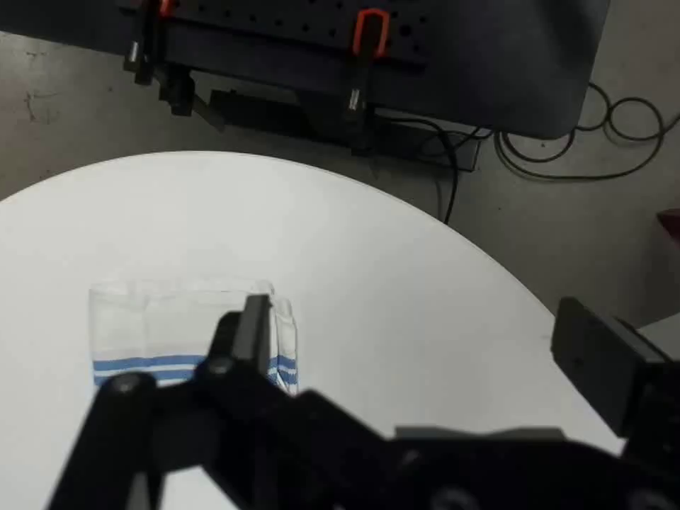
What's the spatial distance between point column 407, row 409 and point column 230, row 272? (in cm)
21.3

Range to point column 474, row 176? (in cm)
130.6

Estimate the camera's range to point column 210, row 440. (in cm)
11.1

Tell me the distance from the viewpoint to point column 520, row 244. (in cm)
130.0

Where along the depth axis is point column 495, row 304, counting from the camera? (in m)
0.479

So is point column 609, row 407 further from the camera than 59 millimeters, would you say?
Yes.

